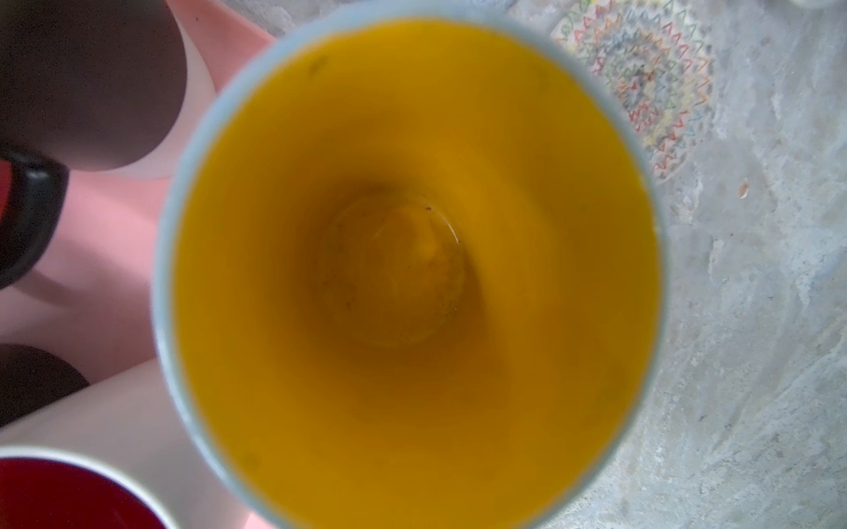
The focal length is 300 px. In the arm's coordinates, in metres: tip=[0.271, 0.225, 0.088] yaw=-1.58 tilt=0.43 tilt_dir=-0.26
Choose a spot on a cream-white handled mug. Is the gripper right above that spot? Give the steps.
Cream-white handled mug: pixel (101, 461)
Spot straight below the gripper: (390, 372)
Gap right in the picture ≈ -0.080 m
Gap up in the picture ≈ 0.008 m (measured parallel to the ground, though from here the point appears below the landing spot)
Picture right, in the arm's axes = (cos(yaw), sin(yaw)) = (cos(-1.58), sin(-1.58)) = (-0.009, -1.000)
Picture up, in the arm's axes = (-sin(yaw), cos(yaw)) = (1.000, -0.009)
Move = gap right · picture right + gap up · picture up = -0.080 · (-0.009, -1.000) + 0.008 · (1.000, -0.009) = (0.009, 0.080) m
Target = tip + move = (0.271, 0.225) + (0.009, 0.080) = (0.280, 0.305) m
Distance to move = √(0.009² + 0.080²) = 0.081 m
Lined up (within 0.02 m)? 0.081 ≥ 0.02, so no
